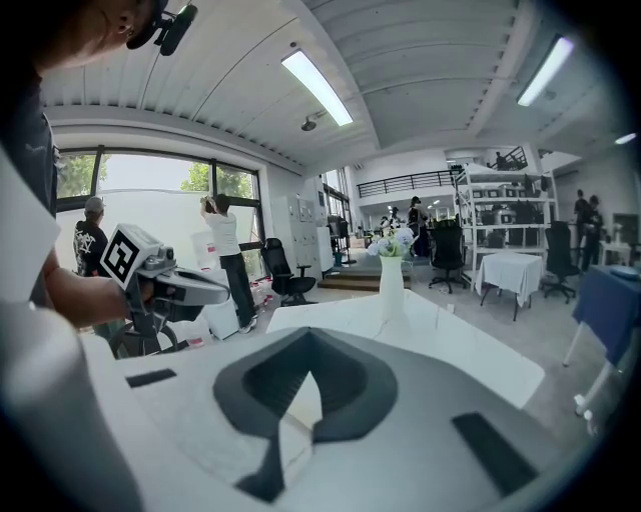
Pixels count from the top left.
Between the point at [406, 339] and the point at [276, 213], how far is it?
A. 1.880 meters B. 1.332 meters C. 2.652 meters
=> C
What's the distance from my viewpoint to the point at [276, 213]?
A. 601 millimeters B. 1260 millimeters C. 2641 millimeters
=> C
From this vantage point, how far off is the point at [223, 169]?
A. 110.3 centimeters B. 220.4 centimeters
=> B
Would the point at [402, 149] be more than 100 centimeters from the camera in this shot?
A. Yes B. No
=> A
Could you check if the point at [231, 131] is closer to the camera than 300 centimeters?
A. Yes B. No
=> A
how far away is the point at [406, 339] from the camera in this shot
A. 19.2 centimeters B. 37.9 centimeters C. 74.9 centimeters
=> B
